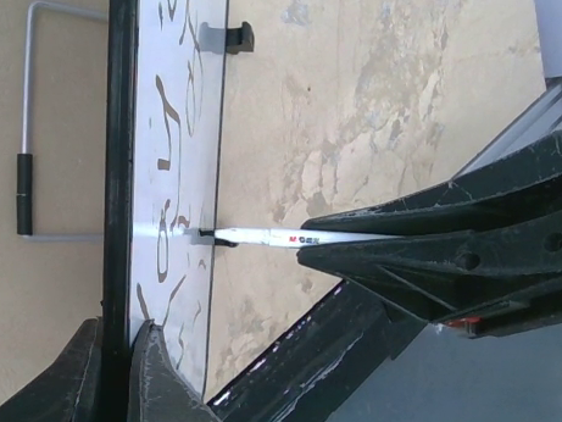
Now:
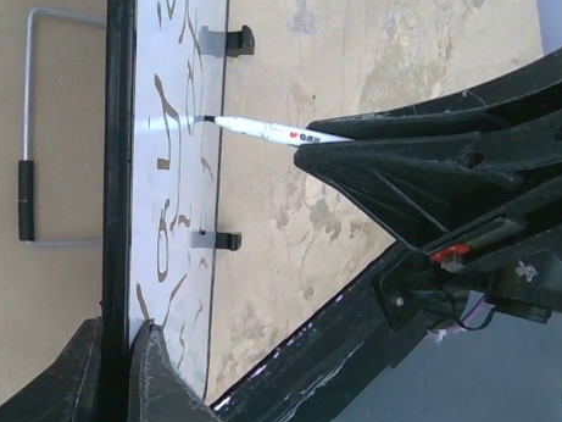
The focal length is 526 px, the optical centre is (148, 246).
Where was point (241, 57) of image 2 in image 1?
[241, 54]
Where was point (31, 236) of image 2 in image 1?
[29, 229]
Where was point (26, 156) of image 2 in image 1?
[24, 150]
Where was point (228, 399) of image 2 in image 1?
[228, 394]
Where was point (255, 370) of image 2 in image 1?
[254, 364]
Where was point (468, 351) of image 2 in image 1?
[468, 342]
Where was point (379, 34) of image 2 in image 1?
[374, 25]
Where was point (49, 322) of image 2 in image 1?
[46, 320]
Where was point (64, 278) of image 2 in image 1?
[60, 276]
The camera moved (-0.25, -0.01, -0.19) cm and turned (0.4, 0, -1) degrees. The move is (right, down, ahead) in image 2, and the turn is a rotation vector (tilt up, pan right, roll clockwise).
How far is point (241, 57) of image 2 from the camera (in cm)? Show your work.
Match in image 1: (241, 54)
Lens distortion: small
Corrected for the turn = (241, 54) rotated by (-0.4, 0, 1) degrees = (244, 60)
Disparity in x = 244 − 241 = 3 px, too small to triangulate
Depth ≈ 41.9 cm
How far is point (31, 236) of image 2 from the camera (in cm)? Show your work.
Match in image 1: (29, 229)
Lens distortion: small
Corrected for the turn = (29, 229) rotated by (-0.4, 0, 1) degrees = (29, 231)
Disparity in y = 231 − 236 = -5 px, too small to triangulate
Depth ≈ 35.7 cm
